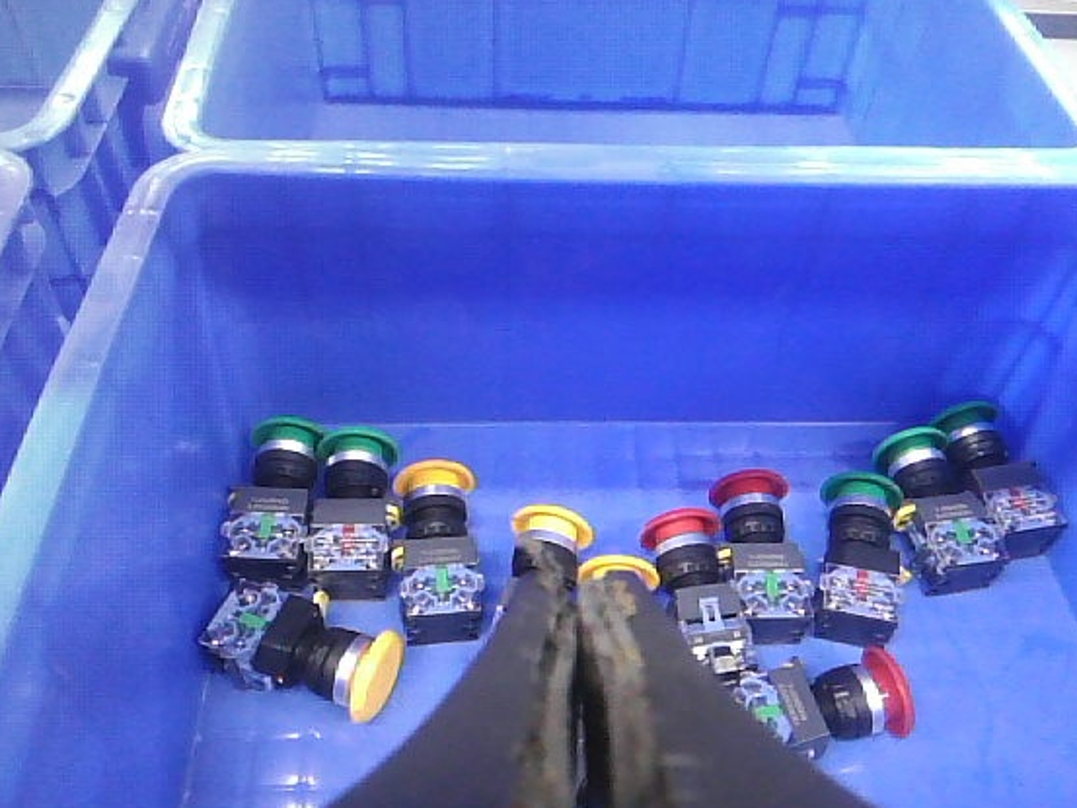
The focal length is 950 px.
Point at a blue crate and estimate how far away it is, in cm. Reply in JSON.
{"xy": [764, 80], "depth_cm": 71.9}
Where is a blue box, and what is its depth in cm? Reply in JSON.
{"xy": [608, 345], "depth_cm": 46.9}
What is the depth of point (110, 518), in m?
0.31
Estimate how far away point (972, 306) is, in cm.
46.6
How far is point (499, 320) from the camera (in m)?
0.45
